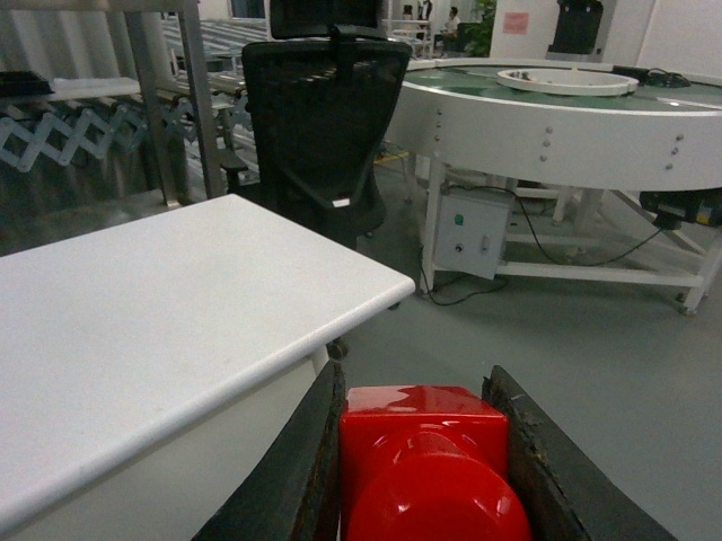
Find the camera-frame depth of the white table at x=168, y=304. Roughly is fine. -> Maybe 0.59 metres.
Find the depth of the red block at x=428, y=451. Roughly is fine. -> Maybe 0.07 metres.
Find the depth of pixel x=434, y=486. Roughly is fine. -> Maybe 0.07 metres.
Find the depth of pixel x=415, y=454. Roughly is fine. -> Maybe 0.07 metres.
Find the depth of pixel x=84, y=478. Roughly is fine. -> Maybe 0.39 metres.
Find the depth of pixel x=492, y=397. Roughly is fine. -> Maybe 0.11 metres.
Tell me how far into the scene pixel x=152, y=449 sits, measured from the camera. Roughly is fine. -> Depth: 0.43 metres.
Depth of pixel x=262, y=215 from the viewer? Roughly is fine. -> I'd estimate 0.85 metres.
